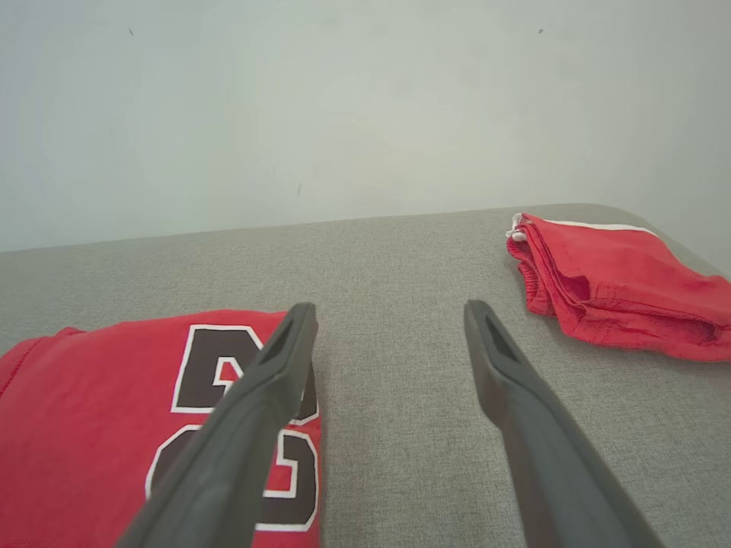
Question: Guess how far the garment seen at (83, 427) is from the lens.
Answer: Roughly 7.3 inches

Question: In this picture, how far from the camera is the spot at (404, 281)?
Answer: Roughly 13.2 inches

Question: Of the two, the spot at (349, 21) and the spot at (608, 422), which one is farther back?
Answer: The spot at (349, 21)

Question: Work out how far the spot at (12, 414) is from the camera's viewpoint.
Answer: Roughly 8.0 inches

